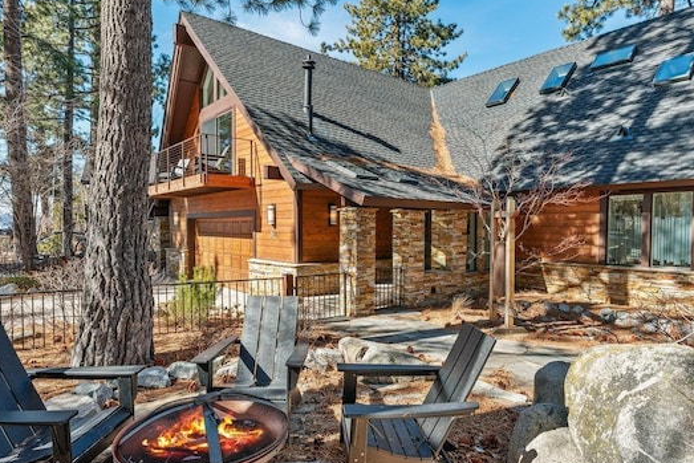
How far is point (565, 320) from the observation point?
27.3 ft

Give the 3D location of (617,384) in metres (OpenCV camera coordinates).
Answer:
(1.73, 0.98, 2.71)

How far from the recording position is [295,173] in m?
9.44

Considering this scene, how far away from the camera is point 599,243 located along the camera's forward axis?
1013 centimetres

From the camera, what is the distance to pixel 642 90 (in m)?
10.7

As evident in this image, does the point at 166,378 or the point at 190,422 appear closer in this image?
the point at 190,422

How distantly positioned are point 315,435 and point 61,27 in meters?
21.8

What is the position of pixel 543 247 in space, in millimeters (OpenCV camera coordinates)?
(5148, 423, 11257)

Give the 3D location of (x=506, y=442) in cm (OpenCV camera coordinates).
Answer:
(132, 175, 354)

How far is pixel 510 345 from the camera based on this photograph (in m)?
6.67

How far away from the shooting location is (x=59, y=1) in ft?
54.9

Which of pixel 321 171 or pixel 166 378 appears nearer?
pixel 166 378

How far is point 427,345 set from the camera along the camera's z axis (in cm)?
664

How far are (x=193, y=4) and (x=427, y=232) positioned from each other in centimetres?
749

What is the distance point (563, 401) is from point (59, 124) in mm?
25537

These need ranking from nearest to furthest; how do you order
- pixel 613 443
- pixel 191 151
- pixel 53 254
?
pixel 613 443
pixel 191 151
pixel 53 254

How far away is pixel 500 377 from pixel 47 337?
6854 millimetres

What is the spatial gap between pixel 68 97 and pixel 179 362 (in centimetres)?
1820

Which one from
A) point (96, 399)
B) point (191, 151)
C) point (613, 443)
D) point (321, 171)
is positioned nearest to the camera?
point (613, 443)

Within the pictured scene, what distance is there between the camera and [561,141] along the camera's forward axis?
36.2 feet

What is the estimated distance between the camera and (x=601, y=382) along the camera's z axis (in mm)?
2790

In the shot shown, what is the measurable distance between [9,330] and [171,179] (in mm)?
7681

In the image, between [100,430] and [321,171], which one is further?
[321,171]
